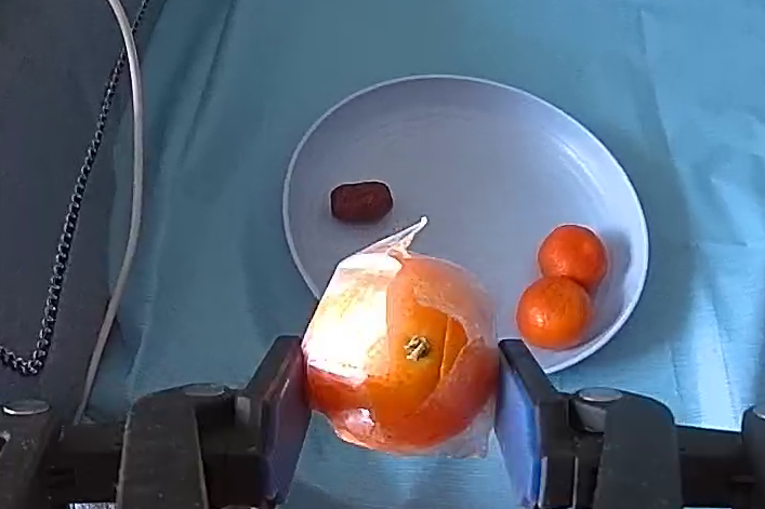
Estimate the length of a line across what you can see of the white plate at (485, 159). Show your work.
Real size ≈ 20.2 cm
Edges: (295, 151), (646, 268)
Apparent size = √((646 − 295)² + (268 − 151)²) = 370 px
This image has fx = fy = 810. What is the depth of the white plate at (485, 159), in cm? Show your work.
Distance = focal length × real size ÷ apparent size = 810 × 20.2 ÷ 370 = 44.2 cm
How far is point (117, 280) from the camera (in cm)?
36.1
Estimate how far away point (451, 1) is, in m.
0.574
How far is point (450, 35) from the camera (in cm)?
55.1
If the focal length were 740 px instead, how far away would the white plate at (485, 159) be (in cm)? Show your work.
Distance = focal length × real size ÷ apparent size = 740 × 20.2 ÷ 370 = 40.4 cm
